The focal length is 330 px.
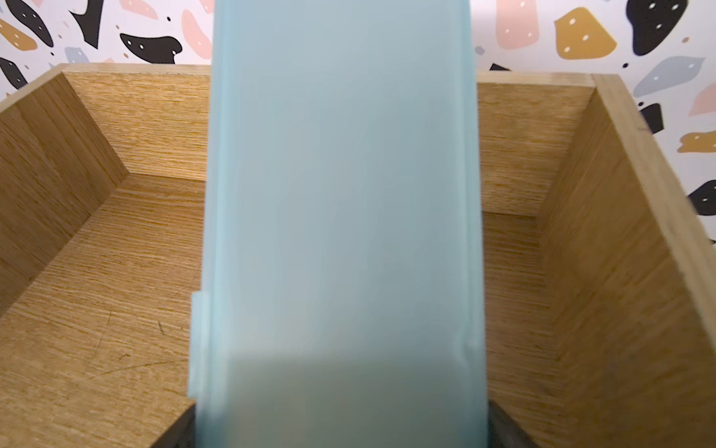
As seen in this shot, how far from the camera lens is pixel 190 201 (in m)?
0.234

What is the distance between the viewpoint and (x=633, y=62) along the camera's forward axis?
0.232 meters

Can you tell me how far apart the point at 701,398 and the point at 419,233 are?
76 millimetres

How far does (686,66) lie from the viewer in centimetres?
22.7

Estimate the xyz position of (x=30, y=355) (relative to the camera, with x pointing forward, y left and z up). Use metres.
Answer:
(0.168, 0.176, -0.066)

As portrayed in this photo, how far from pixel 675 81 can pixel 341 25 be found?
26.8 centimetres

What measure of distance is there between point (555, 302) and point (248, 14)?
17.0cm

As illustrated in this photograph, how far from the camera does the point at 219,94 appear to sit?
0.083m

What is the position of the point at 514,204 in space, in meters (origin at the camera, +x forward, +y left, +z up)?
(0.200, -0.093, 0.011)

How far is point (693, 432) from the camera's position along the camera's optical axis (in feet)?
0.266

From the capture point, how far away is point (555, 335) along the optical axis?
158 mm

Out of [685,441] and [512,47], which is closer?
[685,441]

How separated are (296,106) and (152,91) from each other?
0.170 m

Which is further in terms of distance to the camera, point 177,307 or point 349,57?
point 177,307

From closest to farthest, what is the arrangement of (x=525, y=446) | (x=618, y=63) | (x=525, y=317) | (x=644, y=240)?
(x=525, y=446), (x=644, y=240), (x=525, y=317), (x=618, y=63)

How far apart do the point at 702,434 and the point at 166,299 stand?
218 millimetres

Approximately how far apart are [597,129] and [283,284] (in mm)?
145

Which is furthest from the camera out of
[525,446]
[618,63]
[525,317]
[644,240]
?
[618,63]

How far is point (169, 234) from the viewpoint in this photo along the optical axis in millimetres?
216

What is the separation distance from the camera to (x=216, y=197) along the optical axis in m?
0.079

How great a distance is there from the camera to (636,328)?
106 millimetres

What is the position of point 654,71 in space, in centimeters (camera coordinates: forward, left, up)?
(23.3, -20.0, 9.6)

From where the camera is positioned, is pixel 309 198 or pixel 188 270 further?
pixel 188 270
